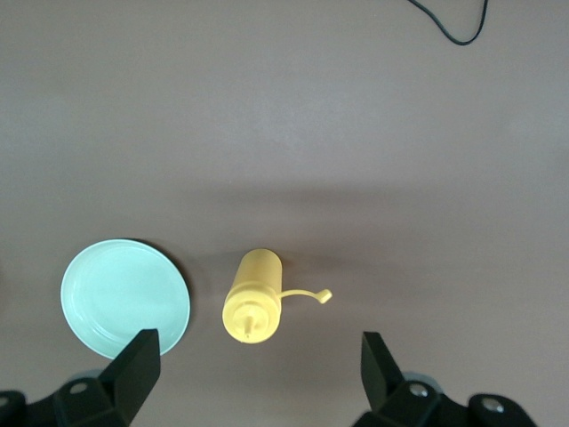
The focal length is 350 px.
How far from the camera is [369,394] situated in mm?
134

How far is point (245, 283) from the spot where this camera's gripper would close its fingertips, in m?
0.22

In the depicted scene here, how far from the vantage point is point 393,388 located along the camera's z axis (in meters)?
0.11

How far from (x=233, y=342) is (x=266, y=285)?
0.22m

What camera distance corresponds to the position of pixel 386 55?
46.9cm

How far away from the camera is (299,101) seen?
0.48 metres

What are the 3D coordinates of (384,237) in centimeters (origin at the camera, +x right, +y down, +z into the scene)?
(14.6, 3.4, 51.3)

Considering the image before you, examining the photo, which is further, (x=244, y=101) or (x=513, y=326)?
(x=513, y=326)

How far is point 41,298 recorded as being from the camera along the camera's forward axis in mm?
550

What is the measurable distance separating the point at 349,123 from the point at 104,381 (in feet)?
1.45

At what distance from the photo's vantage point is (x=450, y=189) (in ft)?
1.63

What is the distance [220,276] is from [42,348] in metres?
0.33

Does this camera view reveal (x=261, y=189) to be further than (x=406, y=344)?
No

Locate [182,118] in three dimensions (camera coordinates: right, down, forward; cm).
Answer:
(-14.9, -13.8, 49.3)

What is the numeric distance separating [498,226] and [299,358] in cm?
36.7

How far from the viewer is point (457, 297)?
0.53m

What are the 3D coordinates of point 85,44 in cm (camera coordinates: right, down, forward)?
(-28.3, -23.9, 47.9)

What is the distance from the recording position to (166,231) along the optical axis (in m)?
0.52

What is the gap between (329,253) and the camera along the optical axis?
1.708 ft

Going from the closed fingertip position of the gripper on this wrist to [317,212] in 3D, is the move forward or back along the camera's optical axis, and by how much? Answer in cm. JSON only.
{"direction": "forward", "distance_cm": 34.6}

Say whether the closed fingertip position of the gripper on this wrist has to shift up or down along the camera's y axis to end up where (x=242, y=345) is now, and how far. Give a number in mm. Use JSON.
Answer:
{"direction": "down", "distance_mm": 151}

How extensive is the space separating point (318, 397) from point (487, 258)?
13.67 inches

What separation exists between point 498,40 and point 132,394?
568mm

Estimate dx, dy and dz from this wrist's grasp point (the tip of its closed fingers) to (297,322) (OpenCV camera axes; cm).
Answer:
(2.8, 11.0, 37.9)
